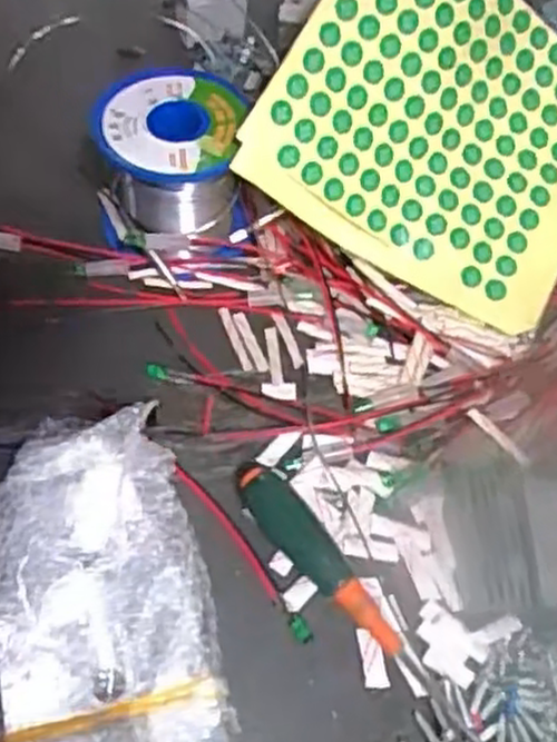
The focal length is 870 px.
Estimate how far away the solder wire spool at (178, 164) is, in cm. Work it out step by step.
Endpoints: (168, 69), (168, 239)
Real span ≈ 7.4 cm
Span in the image = 239 - 69 = 170 px
Depth = focal length × real span / span in the image = 870 × 7.4 / 170 = 37.9 cm
